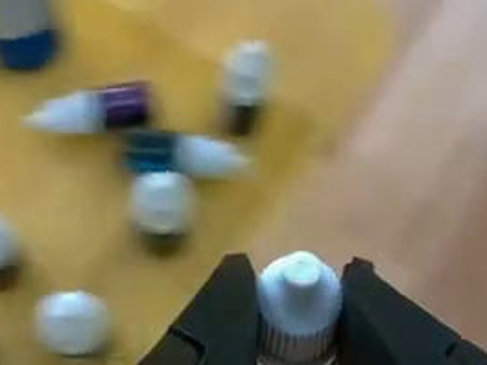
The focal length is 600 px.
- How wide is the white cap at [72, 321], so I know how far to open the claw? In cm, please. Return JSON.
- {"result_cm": 2.2}
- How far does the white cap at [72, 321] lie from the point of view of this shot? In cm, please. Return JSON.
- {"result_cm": 18.2}
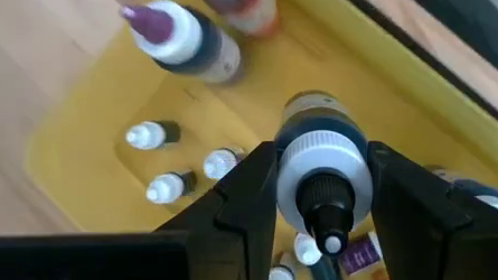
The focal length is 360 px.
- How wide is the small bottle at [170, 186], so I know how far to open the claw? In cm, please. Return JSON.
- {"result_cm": 1.8}
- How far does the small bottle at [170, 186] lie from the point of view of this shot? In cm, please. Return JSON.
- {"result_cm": 22.0}
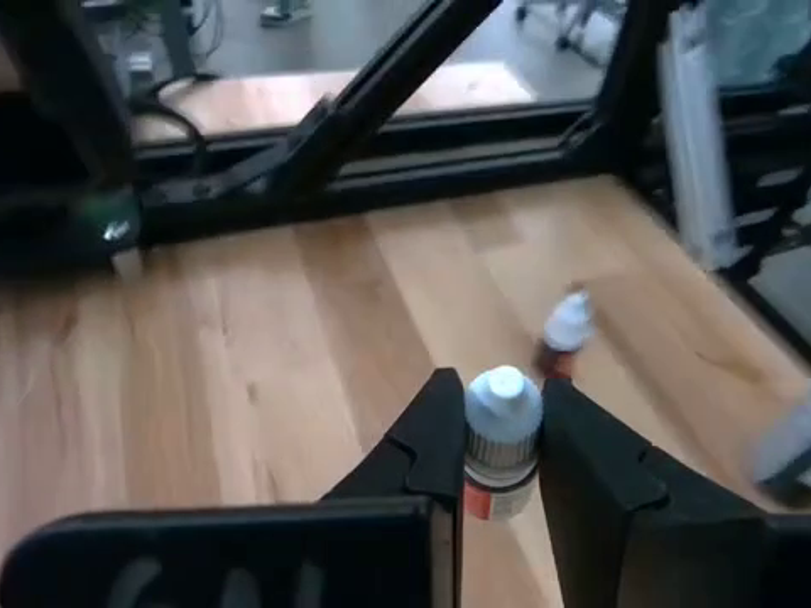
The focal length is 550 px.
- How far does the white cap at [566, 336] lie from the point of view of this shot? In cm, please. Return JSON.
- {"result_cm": 23.3}
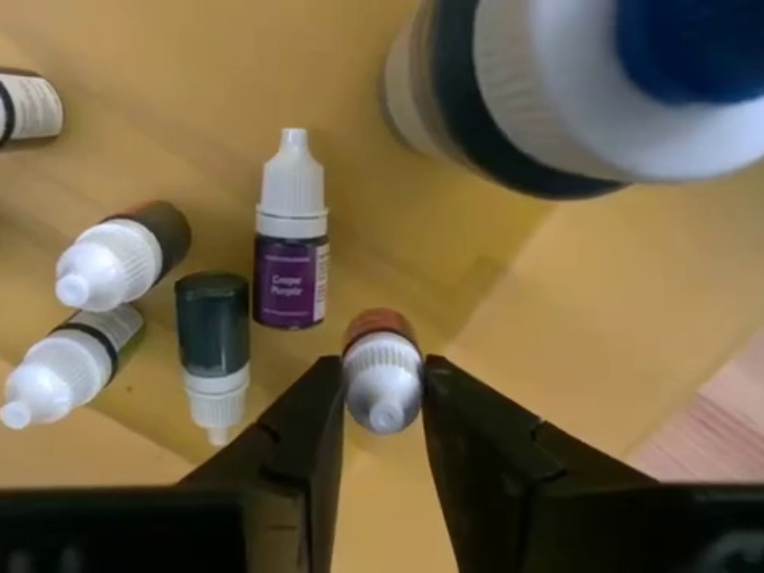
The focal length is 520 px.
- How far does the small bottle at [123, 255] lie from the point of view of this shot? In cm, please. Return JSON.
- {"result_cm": 11.0}
